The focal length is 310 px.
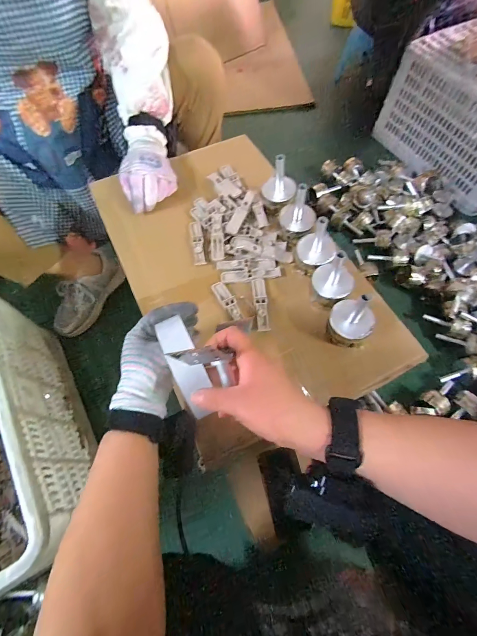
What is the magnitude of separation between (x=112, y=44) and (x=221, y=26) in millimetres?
1205

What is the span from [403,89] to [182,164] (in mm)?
930

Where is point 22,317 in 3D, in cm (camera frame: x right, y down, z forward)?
(-49.7, 0.0, 70.7)

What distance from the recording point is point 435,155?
1075mm

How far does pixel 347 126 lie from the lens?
1.353m

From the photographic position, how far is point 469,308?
806 mm

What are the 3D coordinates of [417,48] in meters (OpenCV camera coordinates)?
(0.574, -0.864, 0.982)

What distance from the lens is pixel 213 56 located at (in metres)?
0.659

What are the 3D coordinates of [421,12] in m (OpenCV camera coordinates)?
(0.561, -0.938, 0.939)

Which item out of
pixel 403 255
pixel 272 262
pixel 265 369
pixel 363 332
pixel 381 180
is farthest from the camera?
pixel 381 180

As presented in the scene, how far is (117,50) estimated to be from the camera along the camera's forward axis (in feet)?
1.852

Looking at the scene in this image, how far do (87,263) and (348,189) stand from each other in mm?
863

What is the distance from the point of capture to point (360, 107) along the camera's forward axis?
126.6 cm

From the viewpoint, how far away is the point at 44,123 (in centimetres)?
61.4

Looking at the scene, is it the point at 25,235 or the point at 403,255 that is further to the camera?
the point at 403,255

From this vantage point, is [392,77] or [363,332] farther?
[392,77]

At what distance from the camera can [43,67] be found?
612mm

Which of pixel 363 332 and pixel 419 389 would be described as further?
pixel 419 389

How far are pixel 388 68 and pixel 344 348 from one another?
1.199m

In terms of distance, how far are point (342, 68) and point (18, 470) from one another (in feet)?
5.551

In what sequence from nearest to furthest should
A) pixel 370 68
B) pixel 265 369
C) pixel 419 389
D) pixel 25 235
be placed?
pixel 265 369 < pixel 25 235 < pixel 419 389 < pixel 370 68

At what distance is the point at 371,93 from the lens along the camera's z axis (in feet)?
3.939

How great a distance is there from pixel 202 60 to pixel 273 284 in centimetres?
51.6
